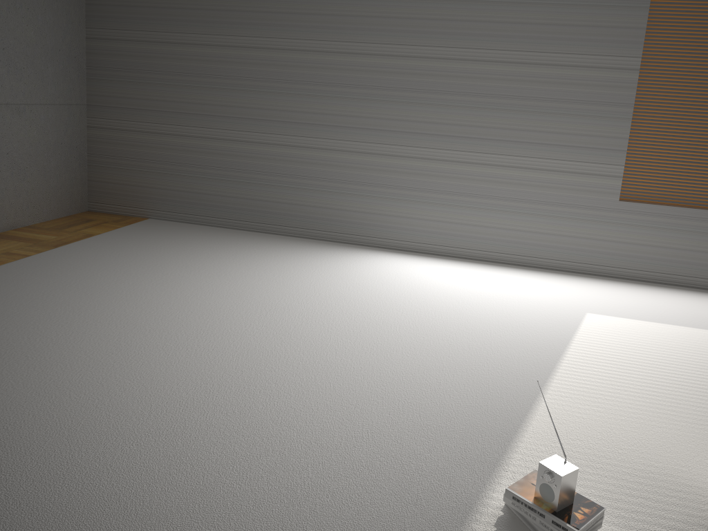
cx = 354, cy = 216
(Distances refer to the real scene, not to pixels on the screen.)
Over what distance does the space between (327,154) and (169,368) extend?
303 cm

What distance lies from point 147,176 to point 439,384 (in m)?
4.17

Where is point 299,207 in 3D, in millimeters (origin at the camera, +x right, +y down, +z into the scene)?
(-521, -90, 5796)

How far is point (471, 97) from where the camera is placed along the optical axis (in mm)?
5252

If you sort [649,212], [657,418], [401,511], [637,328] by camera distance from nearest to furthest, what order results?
[401,511] < [657,418] < [637,328] < [649,212]

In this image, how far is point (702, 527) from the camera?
210cm

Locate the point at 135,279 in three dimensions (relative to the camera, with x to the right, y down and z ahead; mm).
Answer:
(-1531, 441, 4275)

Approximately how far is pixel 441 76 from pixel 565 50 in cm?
102

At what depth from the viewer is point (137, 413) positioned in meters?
2.56

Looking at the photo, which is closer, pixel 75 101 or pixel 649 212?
pixel 649 212

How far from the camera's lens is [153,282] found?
4.24 metres

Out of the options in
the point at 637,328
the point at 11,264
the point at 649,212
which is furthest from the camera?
the point at 649,212

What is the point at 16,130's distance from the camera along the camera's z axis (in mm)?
5297

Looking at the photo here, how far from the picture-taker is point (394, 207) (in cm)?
558

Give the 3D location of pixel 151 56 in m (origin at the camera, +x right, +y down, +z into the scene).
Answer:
(-1.95, -1.54, 5.89)

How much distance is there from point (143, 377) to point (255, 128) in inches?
130

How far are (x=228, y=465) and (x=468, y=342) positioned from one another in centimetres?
176

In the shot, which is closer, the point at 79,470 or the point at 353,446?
the point at 79,470

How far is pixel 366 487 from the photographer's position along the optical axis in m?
2.18

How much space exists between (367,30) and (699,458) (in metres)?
4.08

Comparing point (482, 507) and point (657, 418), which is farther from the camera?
point (657, 418)

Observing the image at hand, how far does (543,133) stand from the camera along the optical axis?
16.9 feet

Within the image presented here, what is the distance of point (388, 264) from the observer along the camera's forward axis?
16.9 ft
